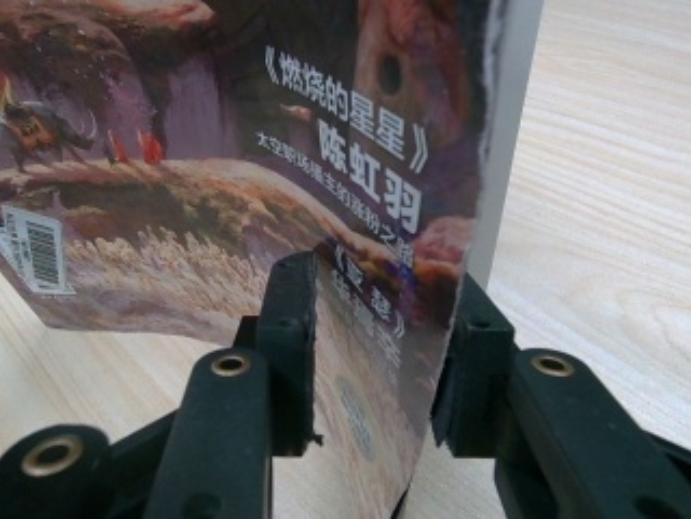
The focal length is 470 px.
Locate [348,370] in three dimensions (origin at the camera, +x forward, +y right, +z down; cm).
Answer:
(10.7, 0.1, 2.5)

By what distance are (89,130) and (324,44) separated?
0.079 metres

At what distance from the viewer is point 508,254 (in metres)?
0.213

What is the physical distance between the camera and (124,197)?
142 mm

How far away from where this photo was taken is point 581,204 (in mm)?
231

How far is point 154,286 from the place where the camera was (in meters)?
0.174

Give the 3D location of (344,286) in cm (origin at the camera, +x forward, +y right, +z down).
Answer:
(9.3, 0.0, 0.5)

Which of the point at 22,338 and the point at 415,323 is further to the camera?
the point at 22,338

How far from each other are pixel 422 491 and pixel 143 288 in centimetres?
12.3

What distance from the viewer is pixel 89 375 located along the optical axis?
0.185 metres

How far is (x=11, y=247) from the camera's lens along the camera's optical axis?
16.8 centimetres

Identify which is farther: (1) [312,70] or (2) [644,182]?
(2) [644,182]

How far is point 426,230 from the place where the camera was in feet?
0.217

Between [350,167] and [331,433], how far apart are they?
108 mm

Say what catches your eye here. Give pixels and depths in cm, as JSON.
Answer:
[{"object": "cover", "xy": [221, 161], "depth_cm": 11.4}]

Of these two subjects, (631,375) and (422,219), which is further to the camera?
(631,375)

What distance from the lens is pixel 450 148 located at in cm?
5.8
